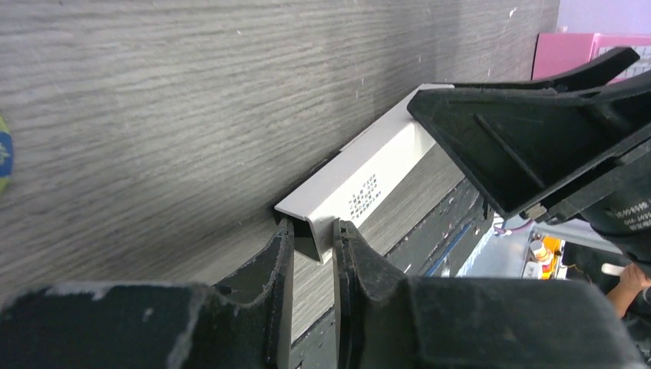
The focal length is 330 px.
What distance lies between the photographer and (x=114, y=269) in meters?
0.107

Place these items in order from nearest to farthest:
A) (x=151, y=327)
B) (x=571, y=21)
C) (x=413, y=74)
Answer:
(x=151, y=327) → (x=413, y=74) → (x=571, y=21)

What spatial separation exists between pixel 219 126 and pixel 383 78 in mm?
116

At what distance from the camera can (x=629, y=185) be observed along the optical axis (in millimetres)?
164

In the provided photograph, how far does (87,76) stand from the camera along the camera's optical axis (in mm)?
92

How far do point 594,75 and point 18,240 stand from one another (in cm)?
28.6

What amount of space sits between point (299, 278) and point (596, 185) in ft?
0.509

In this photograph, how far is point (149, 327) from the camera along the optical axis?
0.101ft

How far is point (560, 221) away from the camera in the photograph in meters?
0.178

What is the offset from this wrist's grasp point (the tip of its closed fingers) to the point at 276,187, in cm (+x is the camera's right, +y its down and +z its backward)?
(-1.9, -1.7, -0.4)

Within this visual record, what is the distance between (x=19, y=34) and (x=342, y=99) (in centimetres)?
12.8

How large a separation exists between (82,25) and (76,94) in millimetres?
19

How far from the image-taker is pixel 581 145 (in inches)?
6.08

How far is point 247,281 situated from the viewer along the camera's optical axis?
80 mm

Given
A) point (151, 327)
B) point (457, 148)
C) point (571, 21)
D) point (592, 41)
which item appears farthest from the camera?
point (571, 21)

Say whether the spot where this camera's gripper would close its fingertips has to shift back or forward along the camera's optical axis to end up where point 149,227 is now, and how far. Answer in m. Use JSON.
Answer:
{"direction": "back", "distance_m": 0.036}

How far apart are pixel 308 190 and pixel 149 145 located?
68 mm

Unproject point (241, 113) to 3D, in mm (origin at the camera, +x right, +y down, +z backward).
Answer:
(-33, -29, -132)

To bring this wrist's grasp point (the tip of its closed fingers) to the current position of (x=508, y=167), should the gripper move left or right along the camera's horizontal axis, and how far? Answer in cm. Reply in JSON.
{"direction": "right", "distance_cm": 9.9}

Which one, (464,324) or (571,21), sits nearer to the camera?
(464,324)

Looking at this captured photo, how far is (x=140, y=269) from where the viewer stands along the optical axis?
0.370 feet

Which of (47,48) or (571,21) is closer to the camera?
(47,48)

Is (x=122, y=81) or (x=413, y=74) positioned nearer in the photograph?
(x=122, y=81)

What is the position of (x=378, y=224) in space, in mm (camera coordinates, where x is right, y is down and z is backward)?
(37, 27, -230)

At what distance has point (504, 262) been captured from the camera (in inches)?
22.37

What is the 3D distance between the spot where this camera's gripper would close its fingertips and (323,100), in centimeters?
6.3

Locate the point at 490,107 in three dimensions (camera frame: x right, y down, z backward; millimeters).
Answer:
(84, -39, -167)
